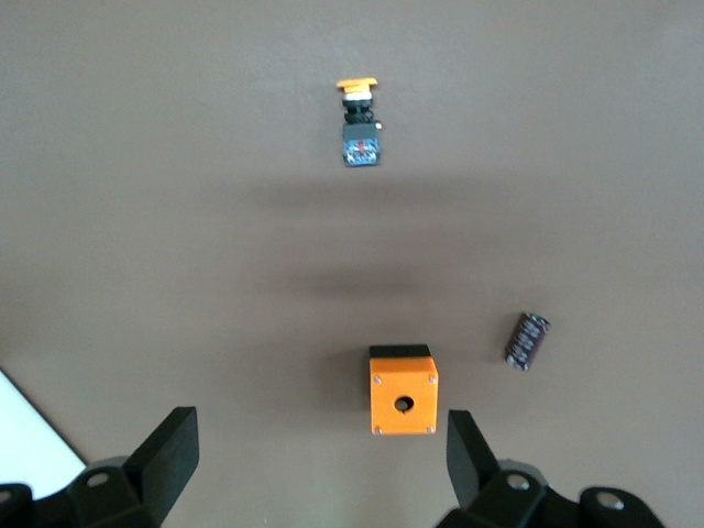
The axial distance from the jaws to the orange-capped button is 26 cm.
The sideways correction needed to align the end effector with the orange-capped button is 2 cm right.
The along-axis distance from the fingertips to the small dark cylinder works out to 31 cm.
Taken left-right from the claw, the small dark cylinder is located 21 cm right.
